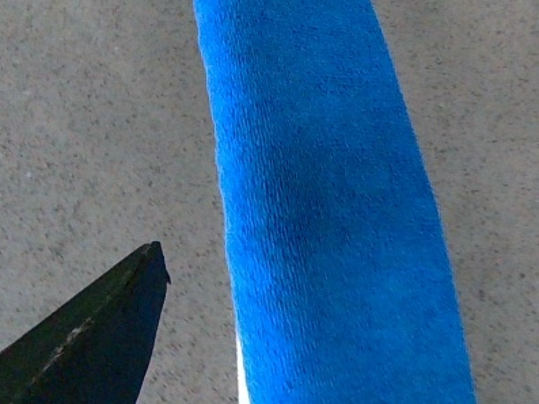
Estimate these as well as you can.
Prompt: In the wrist-mounted camera's frame, is an up or a down shift needed to point at the towel at 357,364?
Response: down

Prompt: How far does the arm still need to advance before the fingertips are even with the towel at 357,364? Give it in cm.
Response: 5.9

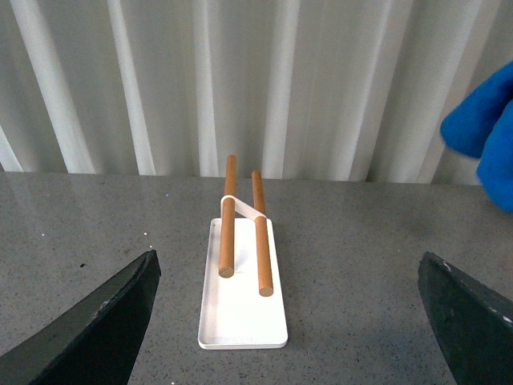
Prompt: In the wrist-mounted camera's frame, is an up or a down shift needed to point at the wooden rod at 266,289?
Response: down

Prompt: How far does the arm still need to advance before the fingertips are even with the wooden rod at 266,289? Give it in cm.
Response: 14.8

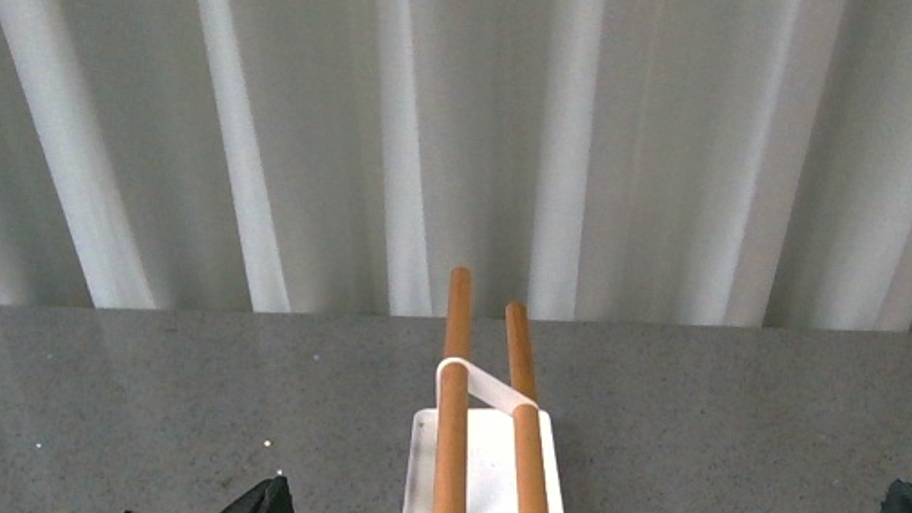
Prompt: How far does the arm still need to advance before the fingertips are even with the wooden rod at 526,419? Give it in cm.
Response: 25.8

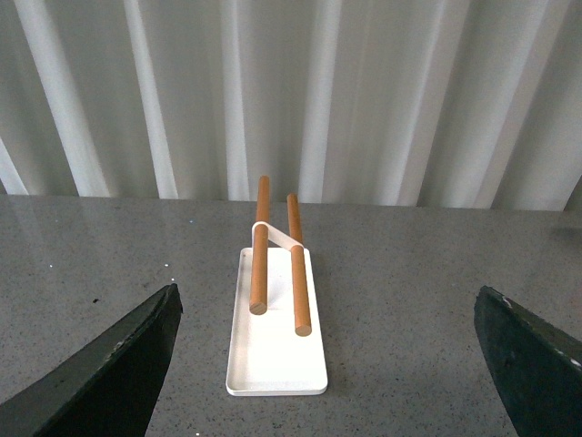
Prompt: How far does the arm still need to advance before the fingertips are even with the wooden rod at 297,255? Give it in cm.
Response: 25.6

